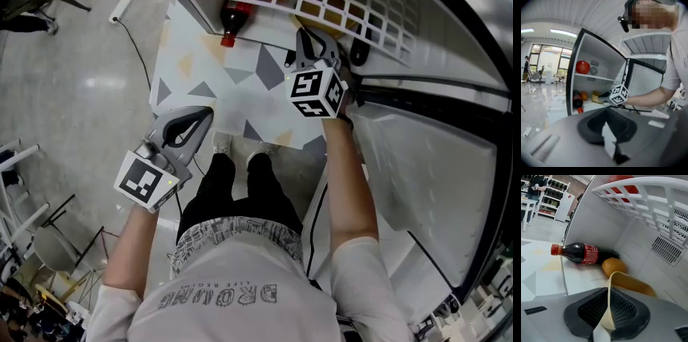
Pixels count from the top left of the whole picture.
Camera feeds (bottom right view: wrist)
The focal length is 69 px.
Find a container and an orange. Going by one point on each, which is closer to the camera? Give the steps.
Container: pixel (633, 285), depth: about 16.6 cm
Orange: pixel (613, 266), depth: about 20.1 cm
Compare the depths: 16.6 < 20.1
Answer: container
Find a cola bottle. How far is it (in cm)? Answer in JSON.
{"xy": [581, 254], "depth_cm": 18.0}
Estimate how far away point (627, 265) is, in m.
0.26
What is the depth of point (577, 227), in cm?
18.6
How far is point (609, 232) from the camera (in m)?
0.25
